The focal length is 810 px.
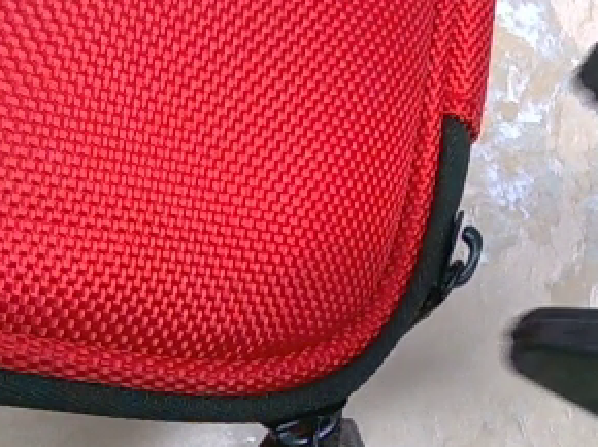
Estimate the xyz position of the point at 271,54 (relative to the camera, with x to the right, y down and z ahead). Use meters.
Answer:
(-0.004, -0.023, 0.113)

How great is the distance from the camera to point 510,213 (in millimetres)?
246

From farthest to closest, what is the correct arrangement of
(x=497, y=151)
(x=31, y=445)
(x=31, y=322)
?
(x=497, y=151)
(x=31, y=445)
(x=31, y=322)

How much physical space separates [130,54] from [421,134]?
0.046 metres

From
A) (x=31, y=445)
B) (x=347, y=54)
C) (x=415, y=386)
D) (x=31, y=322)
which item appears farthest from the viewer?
(x=415, y=386)

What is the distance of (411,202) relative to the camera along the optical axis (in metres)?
0.124

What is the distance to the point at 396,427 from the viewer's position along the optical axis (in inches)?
8.62

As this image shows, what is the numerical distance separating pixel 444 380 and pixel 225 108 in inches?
5.59

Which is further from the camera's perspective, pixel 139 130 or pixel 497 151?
pixel 497 151

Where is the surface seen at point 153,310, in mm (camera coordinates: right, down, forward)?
(-18, 11, 102)

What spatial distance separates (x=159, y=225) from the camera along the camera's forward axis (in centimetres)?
10.4

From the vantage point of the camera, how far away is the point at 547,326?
0.359 ft

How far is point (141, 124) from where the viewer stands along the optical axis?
0.105 metres

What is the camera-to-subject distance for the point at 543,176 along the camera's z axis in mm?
254

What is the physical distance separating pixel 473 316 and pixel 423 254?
0.384 ft

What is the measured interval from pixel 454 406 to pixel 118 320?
150 millimetres

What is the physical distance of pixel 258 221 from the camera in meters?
0.108

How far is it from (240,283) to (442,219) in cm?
3.8

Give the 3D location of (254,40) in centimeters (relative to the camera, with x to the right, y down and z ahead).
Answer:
(-0.6, -2.5, 11.2)

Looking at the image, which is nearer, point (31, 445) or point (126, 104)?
point (126, 104)

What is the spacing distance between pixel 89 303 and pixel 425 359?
0.473 feet

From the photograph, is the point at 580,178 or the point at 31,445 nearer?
the point at 31,445

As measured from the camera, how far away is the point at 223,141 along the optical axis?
10.9 cm
